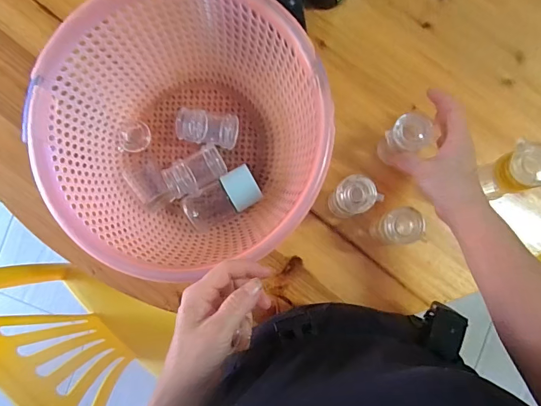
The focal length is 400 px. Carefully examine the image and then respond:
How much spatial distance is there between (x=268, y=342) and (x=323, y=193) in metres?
0.261

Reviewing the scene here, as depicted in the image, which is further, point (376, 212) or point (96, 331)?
point (96, 331)

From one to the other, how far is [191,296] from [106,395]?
423mm

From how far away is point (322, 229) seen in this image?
56.2 cm

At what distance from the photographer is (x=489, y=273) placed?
1.283ft

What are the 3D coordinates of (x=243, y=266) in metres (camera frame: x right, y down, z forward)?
(-0.026, 0.061, 0.370)

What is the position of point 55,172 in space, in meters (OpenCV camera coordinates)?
(-0.263, -0.035, 0.471)

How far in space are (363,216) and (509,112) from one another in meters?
0.240

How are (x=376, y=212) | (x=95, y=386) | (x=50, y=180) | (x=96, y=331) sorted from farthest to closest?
(x=96, y=331) → (x=95, y=386) → (x=376, y=212) → (x=50, y=180)

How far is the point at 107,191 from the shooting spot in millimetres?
546

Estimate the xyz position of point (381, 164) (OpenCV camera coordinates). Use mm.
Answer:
(152, -50, 566)

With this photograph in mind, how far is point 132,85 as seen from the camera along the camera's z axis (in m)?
0.581

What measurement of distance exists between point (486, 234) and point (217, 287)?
0.862ft

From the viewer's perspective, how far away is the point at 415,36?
0.604 m

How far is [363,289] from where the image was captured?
54.8cm

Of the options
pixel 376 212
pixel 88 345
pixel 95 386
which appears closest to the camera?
pixel 376 212

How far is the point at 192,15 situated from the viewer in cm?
52.6

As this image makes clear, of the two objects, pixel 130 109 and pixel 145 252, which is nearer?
pixel 145 252

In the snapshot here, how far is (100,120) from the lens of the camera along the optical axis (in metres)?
0.561

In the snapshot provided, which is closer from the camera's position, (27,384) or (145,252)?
(145,252)

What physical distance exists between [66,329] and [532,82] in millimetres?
887

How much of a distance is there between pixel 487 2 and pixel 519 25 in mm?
54

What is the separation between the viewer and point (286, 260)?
21.86 inches
